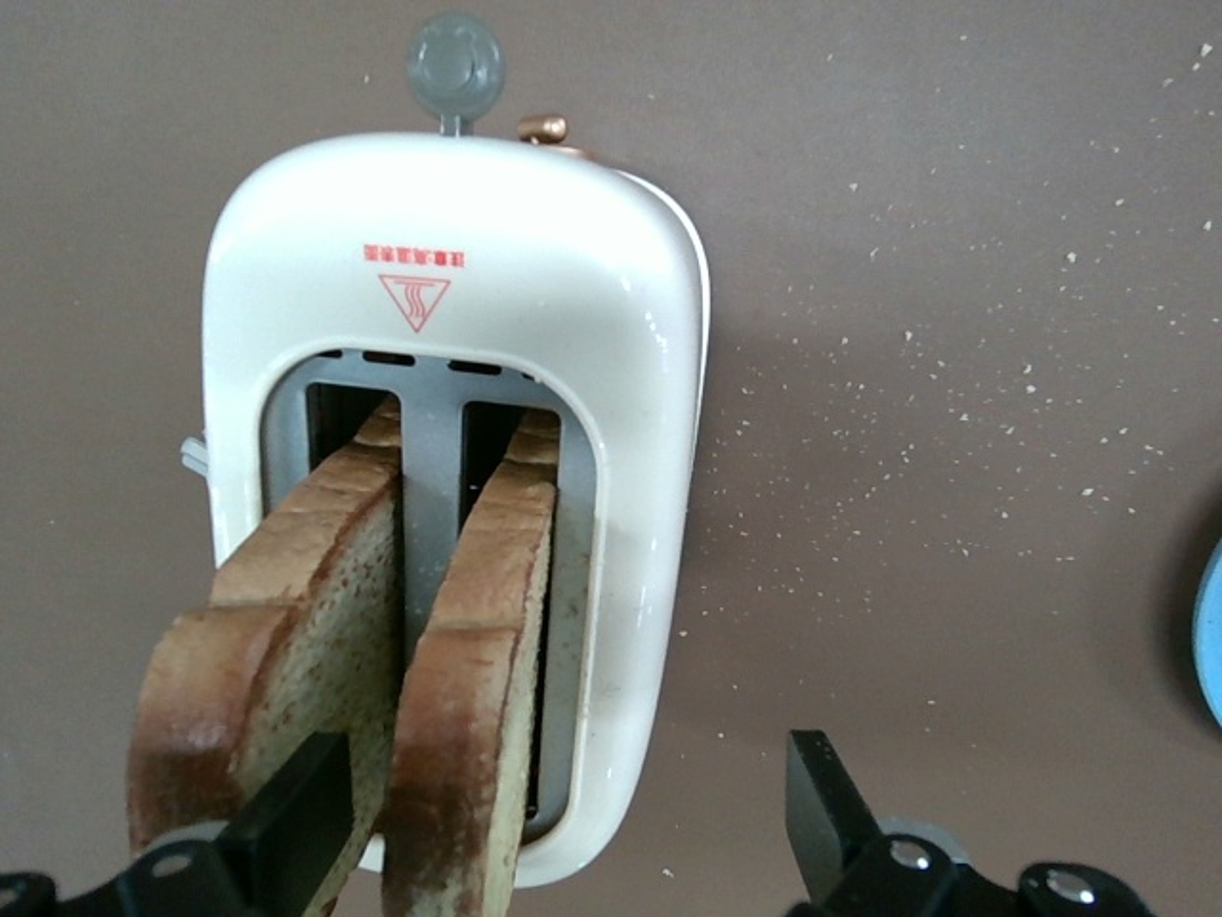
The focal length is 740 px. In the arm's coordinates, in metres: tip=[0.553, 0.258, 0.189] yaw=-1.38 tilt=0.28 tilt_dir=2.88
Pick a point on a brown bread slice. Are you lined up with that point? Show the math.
Brown bread slice: at (291, 654)
Going straight down, the gripper lands at: (595, 654)
Offset right in the picture ≈ -0.054 m
Offset up in the picture ≈ 0.029 m
Picture right, in the arm's axes = (cos(yaw), sin(yaw)) = (cos(-1.38), sin(-1.38)) = (0.190, -0.982)
Picture up, in the arm's axes = (-sin(yaw), cos(yaw)) = (0.982, 0.190)
Move = offset right * picture right + offset up * picture up = -0.054 * (0.190, -0.982) + 0.029 * (0.982, 0.190) = (0.018, 0.059) m
Target = tip + move = (0.553, 0.258) + (0.018, 0.059) = (0.571, 0.317) m
Distance to move = sqrt(0.018^2 + 0.059^2) = 0.062 m
Lined up (within 0.02 m)? 0.062 >= 0.02, so no
